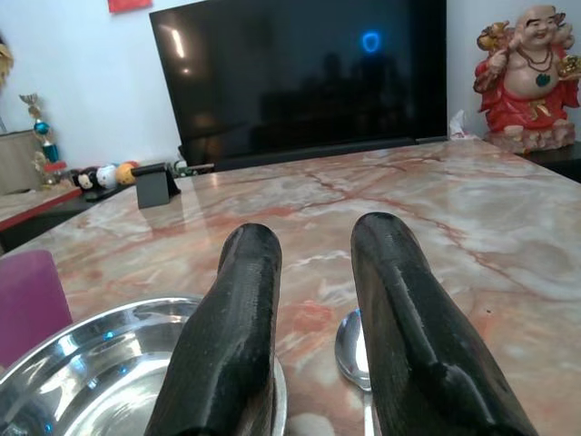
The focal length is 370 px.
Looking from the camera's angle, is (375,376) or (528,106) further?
(528,106)

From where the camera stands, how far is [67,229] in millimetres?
688

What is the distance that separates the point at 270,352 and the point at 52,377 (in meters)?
0.238

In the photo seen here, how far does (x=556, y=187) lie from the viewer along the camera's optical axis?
478 millimetres

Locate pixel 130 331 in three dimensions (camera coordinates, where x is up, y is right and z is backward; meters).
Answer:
(-0.081, -0.117, -0.262)

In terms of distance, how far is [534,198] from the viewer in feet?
1.504

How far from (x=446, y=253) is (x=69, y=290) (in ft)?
1.402

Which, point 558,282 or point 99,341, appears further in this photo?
point 558,282

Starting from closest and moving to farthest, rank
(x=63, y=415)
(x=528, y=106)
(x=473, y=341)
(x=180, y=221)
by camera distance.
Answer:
(x=473, y=341)
(x=63, y=415)
(x=180, y=221)
(x=528, y=106)

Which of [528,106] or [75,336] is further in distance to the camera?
[528,106]

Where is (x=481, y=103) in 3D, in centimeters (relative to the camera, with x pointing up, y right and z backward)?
(44.1, 72.4, -139.3)

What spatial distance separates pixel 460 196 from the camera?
1.649 ft

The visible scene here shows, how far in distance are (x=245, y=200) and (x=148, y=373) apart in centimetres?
43.6

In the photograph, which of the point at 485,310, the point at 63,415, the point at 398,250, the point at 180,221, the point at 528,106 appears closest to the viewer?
the point at 398,250

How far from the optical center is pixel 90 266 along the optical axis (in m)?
0.493

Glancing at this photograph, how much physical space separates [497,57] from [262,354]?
1409 mm

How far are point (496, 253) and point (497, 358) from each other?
14.5cm

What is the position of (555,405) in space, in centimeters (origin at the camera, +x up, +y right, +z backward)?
(-10.1, 14.2, -19.7)

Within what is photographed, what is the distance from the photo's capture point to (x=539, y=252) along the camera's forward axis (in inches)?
13.42

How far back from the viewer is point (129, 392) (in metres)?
0.241

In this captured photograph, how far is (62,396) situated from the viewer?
9.05 inches

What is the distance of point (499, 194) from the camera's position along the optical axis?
19.17 inches

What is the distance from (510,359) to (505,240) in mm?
175
